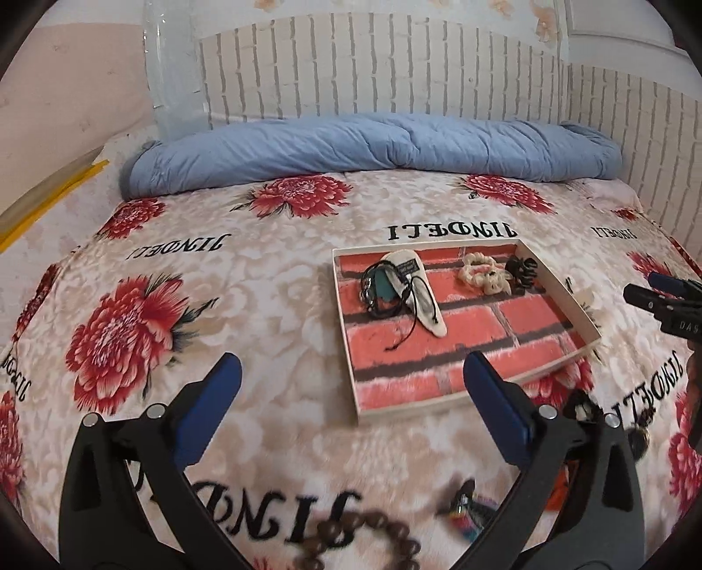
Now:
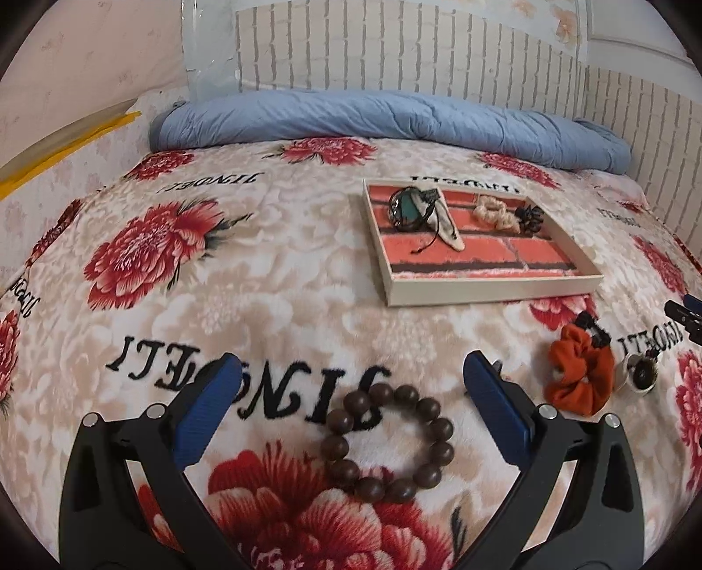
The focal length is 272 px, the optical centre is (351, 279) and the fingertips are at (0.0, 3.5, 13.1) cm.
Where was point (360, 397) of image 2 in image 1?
[331, 526]
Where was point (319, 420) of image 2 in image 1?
[297, 540]
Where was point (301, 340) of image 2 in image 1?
[273, 467]
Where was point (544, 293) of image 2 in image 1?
[534, 379]
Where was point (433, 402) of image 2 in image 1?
[401, 526]
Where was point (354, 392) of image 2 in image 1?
[326, 521]
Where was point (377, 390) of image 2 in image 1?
[348, 518]
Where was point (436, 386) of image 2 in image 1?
[407, 507]
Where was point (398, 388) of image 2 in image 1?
[367, 515]
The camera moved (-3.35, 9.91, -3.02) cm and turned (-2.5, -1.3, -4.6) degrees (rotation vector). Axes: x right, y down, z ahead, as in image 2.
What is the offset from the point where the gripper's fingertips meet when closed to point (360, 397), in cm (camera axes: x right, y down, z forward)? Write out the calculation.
Same point in image 1: (331, 526)
Lens distortion: too large to triangulate
Depth by eye ≈ 18.2 cm
Right of the camera ≈ 0.7 cm
Down from the camera ≈ 8.5 cm
Offset = (right, down, depth) − fingertips = (0.7, 8.5, 18.2) − (0.0, 3.5, 13.1) = (0.7, 5.0, 5.1) cm
Is that point where the fingertips would close? no
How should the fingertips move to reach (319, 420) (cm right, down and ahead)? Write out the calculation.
Same point in image 1: (297, 540)
Lens distortion: too large to triangulate
Depth by eye ≈ 17.6 cm
Right of the camera ≈ -2.3 cm
Down from the camera ≈ 10.2 cm
Offset = (right, down, depth) − fingertips = (-2.3, 10.2, 17.6) − (0.0, 3.5, 13.1) = (-2.3, 6.7, 4.5) cm
Is that point where the fingertips would close? no
